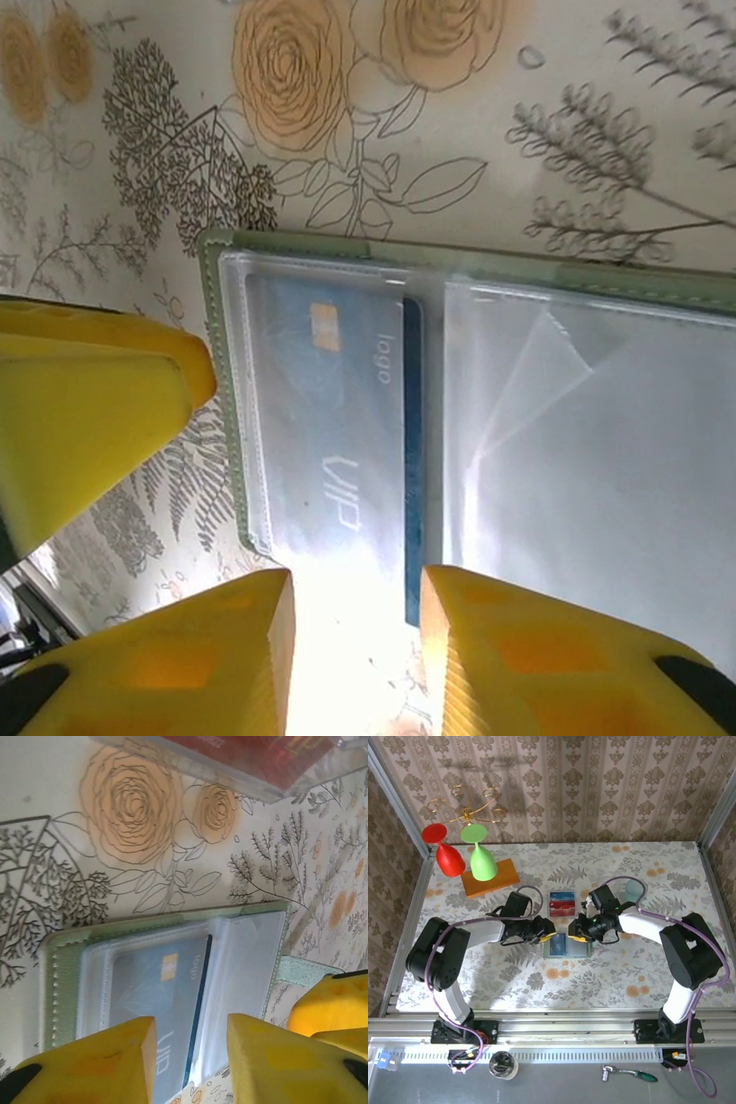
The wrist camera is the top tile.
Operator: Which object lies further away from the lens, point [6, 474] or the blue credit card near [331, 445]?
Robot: blue credit card near [331, 445]
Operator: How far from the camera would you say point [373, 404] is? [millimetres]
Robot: 147
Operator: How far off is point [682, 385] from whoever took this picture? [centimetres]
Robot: 10.0
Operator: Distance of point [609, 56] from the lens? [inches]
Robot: 3.6
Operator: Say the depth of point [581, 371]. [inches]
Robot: 4.4
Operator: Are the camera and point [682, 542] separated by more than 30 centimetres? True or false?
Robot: False.
